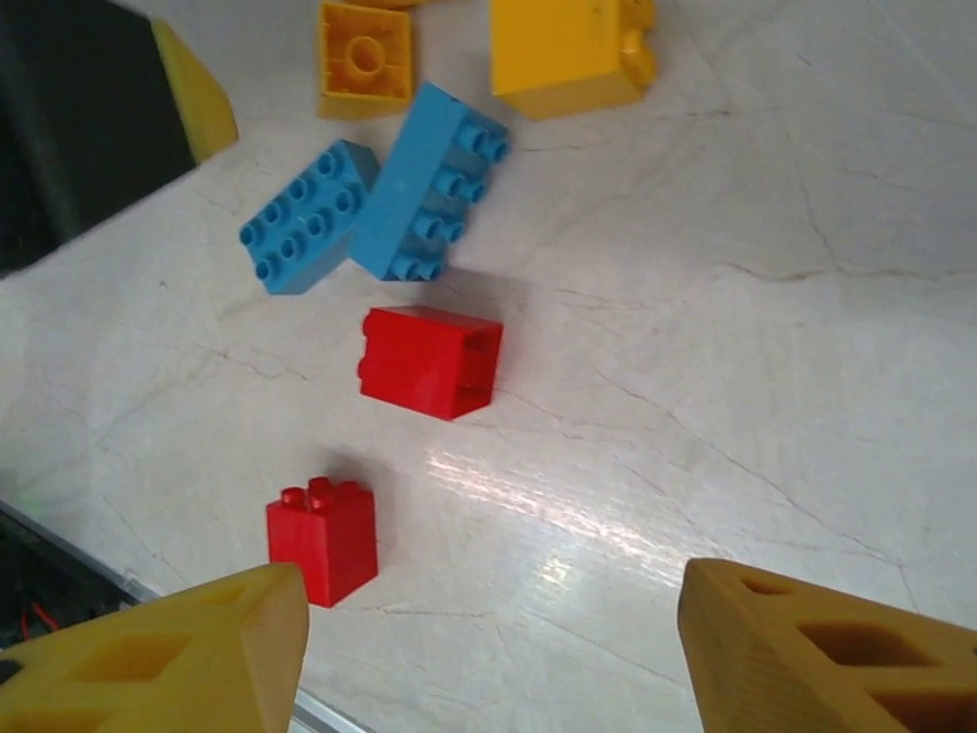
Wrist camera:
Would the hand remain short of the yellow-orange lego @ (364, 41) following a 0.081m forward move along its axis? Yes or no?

Yes.

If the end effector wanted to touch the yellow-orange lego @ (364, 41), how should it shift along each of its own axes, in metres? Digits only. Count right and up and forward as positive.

-0.044, 0.083, 0.174

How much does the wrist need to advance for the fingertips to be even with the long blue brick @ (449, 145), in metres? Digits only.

0.133

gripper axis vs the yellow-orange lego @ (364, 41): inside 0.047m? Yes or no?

No.

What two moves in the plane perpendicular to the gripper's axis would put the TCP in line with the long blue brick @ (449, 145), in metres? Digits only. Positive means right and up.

-0.012, 0.052

